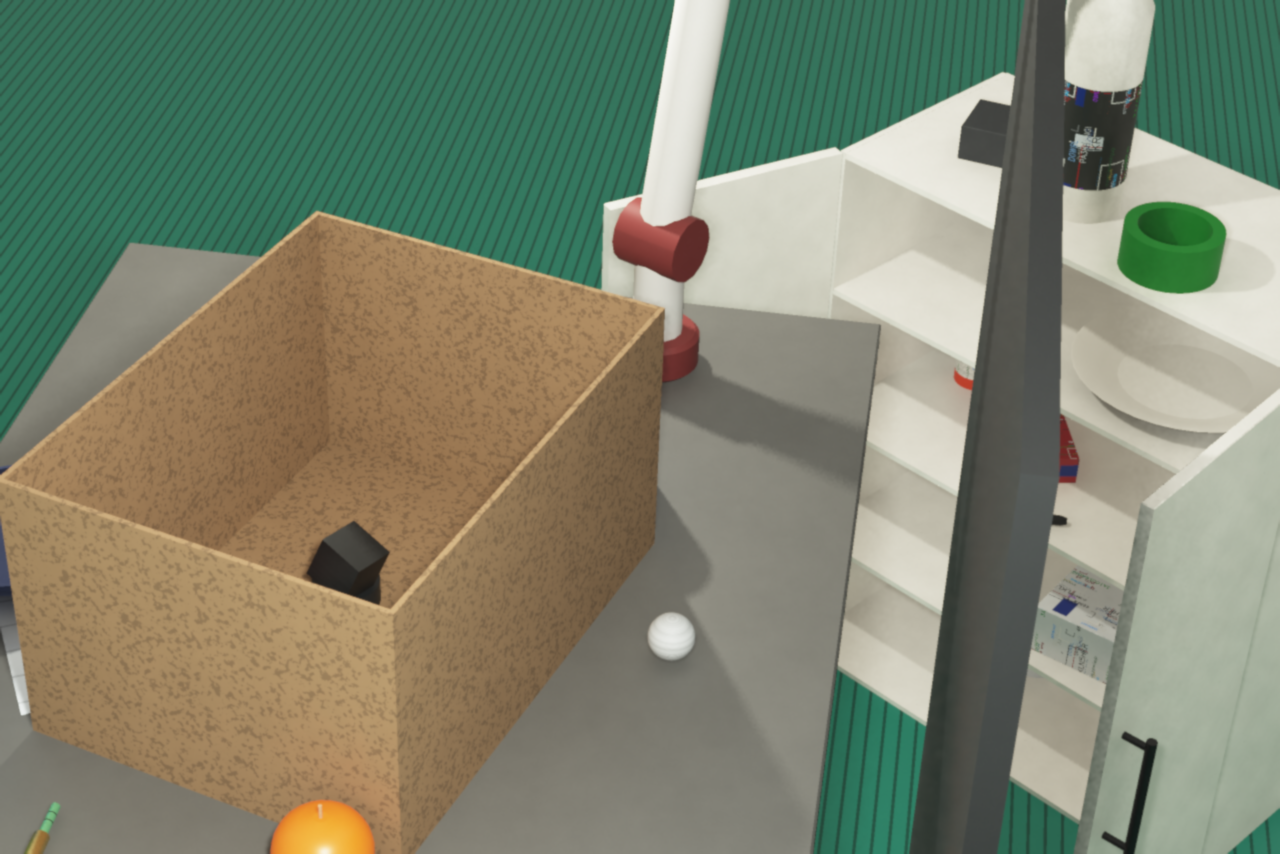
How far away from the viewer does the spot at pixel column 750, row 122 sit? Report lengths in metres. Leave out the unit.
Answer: 4.18
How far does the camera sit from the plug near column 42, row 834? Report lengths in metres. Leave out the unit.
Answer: 1.59
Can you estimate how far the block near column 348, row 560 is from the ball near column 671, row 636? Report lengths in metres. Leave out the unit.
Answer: 0.24
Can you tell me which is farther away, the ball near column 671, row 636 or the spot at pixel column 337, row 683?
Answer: ball near column 671, row 636
